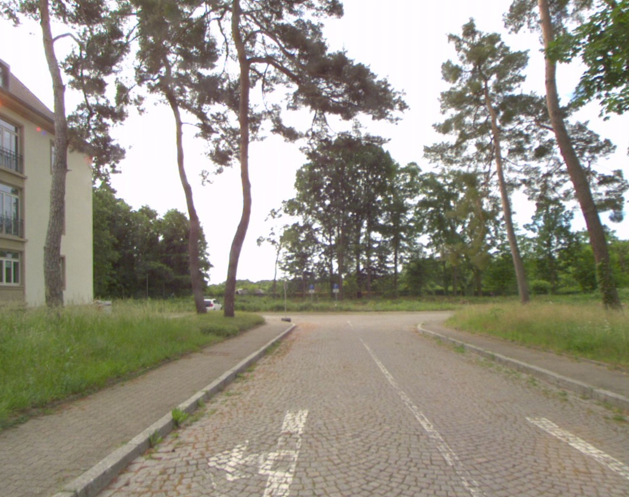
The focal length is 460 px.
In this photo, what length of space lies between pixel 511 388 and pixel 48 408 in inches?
299

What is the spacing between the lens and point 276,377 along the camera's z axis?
9494 mm

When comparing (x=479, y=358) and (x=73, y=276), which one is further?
(x=73, y=276)

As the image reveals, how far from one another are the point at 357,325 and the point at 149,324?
54.1ft

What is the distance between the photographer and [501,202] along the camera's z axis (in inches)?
1495

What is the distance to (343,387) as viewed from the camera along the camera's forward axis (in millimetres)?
8330

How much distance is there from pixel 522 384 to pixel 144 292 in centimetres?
7164

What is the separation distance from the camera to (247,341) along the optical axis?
1607 cm

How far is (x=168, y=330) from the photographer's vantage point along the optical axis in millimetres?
11859

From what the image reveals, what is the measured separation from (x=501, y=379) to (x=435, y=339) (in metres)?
7.82

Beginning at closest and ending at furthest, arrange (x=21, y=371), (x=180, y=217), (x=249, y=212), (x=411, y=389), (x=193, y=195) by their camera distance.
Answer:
(x=21, y=371)
(x=411, y=389)
(x=249, y=212)
(x=193, y=195)
(x=180, y=217)

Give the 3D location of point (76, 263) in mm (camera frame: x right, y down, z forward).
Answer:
(-15687, 1028, 30200)

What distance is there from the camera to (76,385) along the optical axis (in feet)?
22.0

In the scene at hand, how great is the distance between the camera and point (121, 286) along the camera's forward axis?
72.2m

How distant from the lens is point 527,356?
1160cm

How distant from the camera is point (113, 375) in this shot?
752 cm

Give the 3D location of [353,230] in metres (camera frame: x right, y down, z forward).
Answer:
(6.66, -2.67, 76.25)

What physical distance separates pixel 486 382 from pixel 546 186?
32.4 m

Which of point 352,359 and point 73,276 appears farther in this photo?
point 73,276

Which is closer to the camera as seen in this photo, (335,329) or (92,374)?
(92,374)

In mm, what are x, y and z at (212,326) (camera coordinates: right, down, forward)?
(-3940, 3042, 17542)

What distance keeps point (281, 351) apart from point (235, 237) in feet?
30.0

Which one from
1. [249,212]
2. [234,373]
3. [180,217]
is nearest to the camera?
[234,373]
